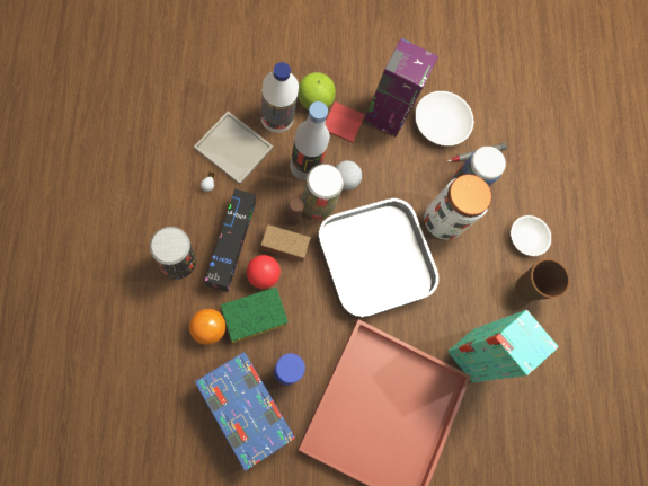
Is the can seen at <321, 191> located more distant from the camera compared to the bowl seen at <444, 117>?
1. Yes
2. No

2

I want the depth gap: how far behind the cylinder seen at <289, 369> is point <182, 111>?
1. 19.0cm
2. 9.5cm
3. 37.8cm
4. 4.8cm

1

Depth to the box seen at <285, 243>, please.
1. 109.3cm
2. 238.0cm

1

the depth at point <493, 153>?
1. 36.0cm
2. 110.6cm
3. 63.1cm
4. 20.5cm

2

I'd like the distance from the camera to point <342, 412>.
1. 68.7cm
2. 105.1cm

2

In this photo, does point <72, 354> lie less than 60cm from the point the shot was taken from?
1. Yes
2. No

2

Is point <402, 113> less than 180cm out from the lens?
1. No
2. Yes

2

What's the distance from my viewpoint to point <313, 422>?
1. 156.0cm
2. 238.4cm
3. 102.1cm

3

